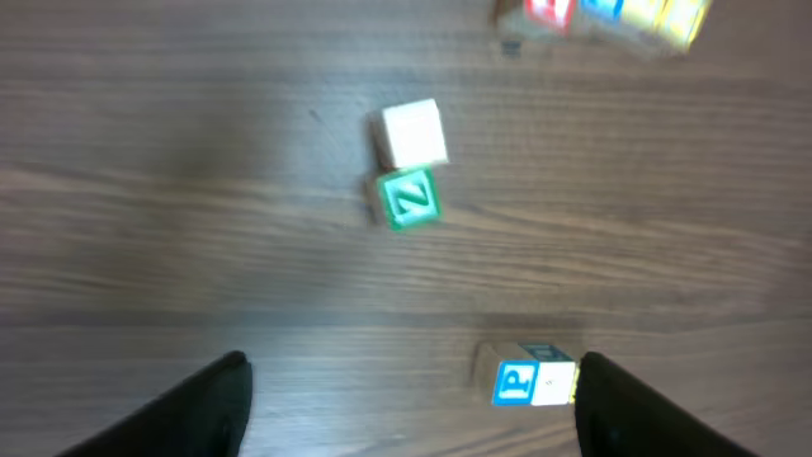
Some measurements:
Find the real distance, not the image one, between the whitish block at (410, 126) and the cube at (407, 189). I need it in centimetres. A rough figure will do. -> 3 cm
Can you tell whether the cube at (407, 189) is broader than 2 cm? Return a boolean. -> True
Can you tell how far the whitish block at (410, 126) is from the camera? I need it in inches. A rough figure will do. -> 9 in
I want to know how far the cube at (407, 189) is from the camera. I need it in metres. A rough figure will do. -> 0.22 m
